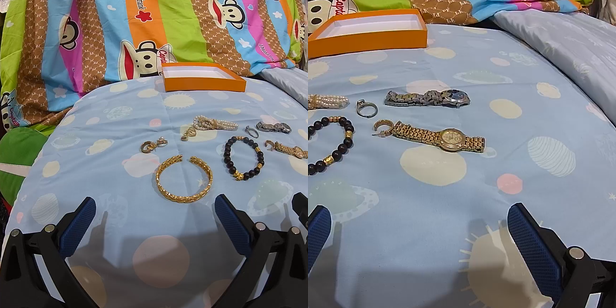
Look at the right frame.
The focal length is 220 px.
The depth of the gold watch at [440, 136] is 0.179 m.
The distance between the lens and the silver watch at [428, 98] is 0.210 m.
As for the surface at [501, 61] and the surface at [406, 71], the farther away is the surface at [501, 61].
